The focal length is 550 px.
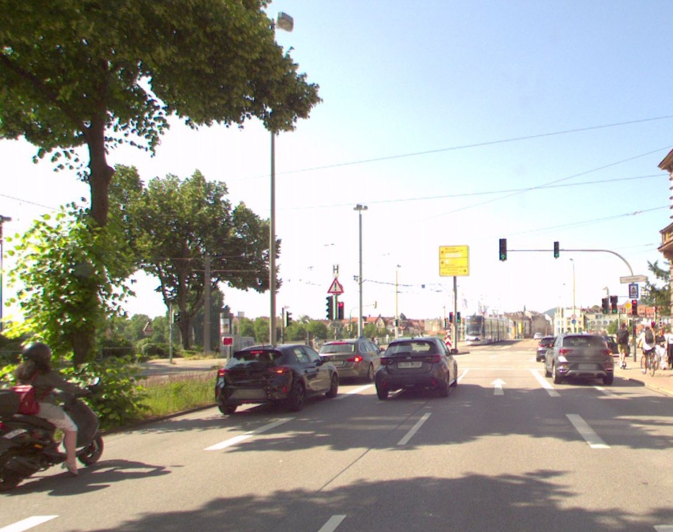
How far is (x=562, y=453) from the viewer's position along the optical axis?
6254 millimetres

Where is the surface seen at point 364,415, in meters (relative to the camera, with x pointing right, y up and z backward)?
(0.57, -2.86, -10.73)

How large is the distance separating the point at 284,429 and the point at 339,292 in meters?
16.8

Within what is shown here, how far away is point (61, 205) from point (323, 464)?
8490 mm

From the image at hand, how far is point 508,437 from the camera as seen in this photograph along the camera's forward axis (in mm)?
7502

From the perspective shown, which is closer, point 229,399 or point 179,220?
point 229,399

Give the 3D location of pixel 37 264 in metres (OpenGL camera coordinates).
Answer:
(-4.92, -0.07, -11.36)

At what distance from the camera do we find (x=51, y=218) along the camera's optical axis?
12.7 metres

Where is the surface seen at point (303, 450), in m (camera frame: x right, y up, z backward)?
(-0.41, -2.48, -7.65)

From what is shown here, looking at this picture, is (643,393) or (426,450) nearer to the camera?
(426,450)

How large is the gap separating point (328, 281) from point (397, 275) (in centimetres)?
4781

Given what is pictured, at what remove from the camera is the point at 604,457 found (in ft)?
19.8

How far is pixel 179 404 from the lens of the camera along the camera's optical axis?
13314mm

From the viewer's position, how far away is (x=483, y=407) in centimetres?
1056

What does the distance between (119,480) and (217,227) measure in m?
36.4

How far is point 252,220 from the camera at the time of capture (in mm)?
45037

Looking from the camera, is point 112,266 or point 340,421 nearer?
point 340,421

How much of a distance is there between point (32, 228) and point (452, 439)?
8.41m

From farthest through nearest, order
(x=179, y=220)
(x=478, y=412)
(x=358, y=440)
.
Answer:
(x=179, y=220) → (x=478, y=412) → (x=358, y=440)

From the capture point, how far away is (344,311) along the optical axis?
86.3 ft

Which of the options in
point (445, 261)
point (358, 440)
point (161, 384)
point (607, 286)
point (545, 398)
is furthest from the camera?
point (445, 261)

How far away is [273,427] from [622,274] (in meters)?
22.1

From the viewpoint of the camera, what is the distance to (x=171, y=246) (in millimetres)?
45907
